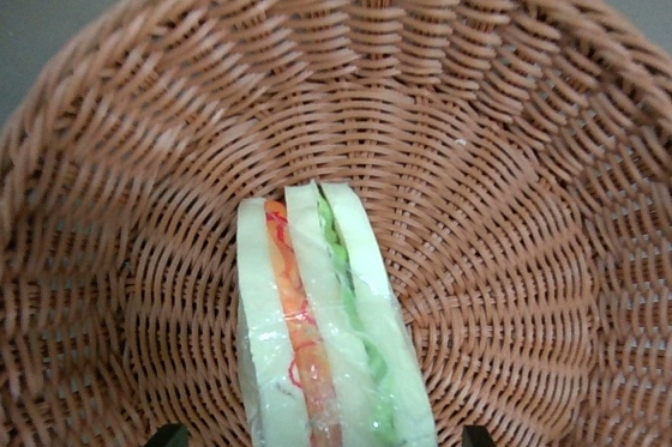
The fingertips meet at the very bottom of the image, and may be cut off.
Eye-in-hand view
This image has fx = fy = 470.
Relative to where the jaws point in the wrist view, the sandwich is 25 mm up.
